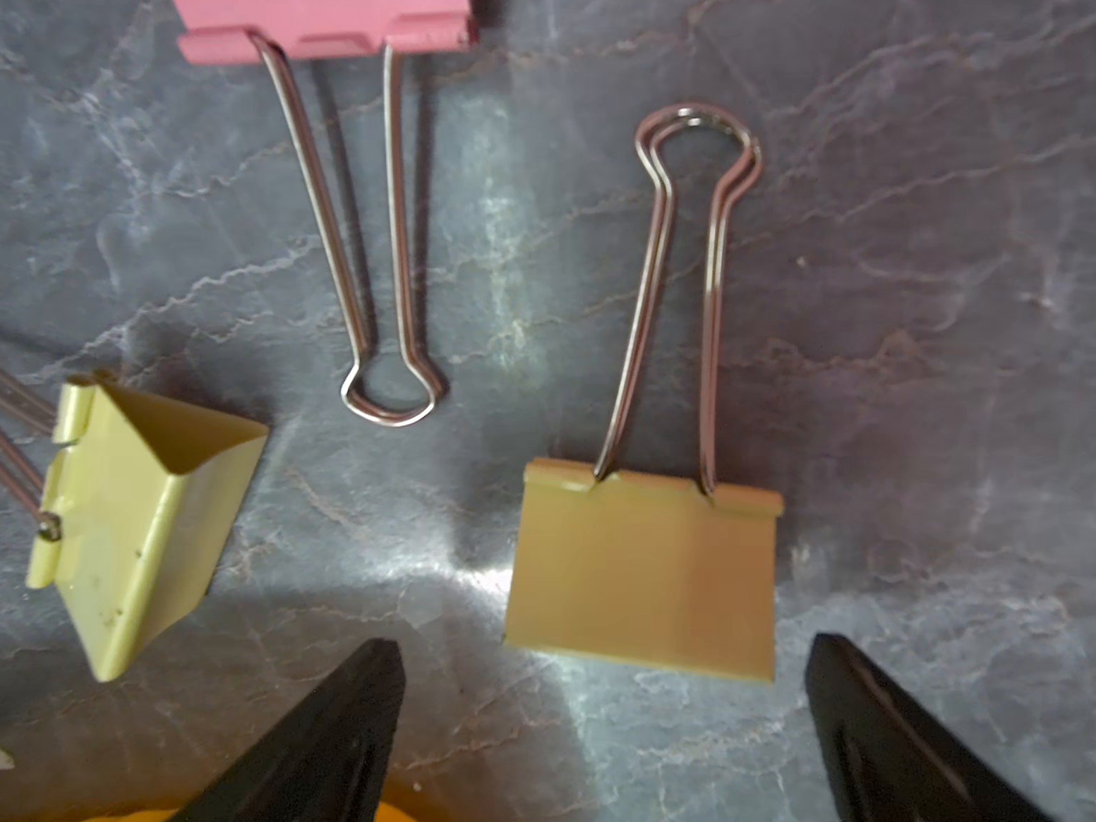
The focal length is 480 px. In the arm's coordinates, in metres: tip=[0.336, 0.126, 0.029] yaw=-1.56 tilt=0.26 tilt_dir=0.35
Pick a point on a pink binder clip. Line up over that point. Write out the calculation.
Pink binder clip: at (250, 21)
Spot straight below the gripper: (608, 606)
Error right in the image ≈ -0.062 m
Error up in the image ≈ 0.112 m
Image right, in the arm's axes = (cos(yaw), sin(yaw)) = (cos(-1.56), sin(-1.56)) = (0.011, -1.000)
Image up, in the arm's axes = (-sin(yaw), cos(yaw)) = (1.000, 0.011)
Move = error right × image right + error up × image up = -0.062 × (0.011, -1.000) + 0.112 × (1.000, 0.011) = (0.111, 0.063) m
Target = tip + move = (0.336, 0.126) + (0.111, 0.063) = (0.447, 0.189) m
Distance to move = √(0.111² + 0.063²) = 0.128 m
Already lined up (within 0.02 m)? 0.128 ≥ 0.02, so no
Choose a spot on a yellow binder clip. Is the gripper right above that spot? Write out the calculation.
Yellow binder clip: at (646, 556)
Spot straight below the gripper: (608, 606)
Error right in the image ≈ 0.008 m
Error up in the image ≈ 0.023 m
Image right, in the arm's axes = (cos(yaw), sin(yaw)) = (cos(-1.56), sin(-1.56)) = (0.011, -1.000)
Image up, in the arm's axes = (-sin(yaw), cos(yaw)) = (1.000, 0.011)
Move = error right × image right + error up × image up = 0.008 × (0.011, -1.000) + 0.023 × (1.000, 0.011) = (0.023, -0.008) m
Target = tip + move = (0.336, 0.126) + (0.023, -0.008) = (0.359, 0.118) m
Distance to move = √(0.023² + (-0.008)²) = 0.024 m
Lined up (within 0.02 m)? 0.024 ≥ 0.02, so no
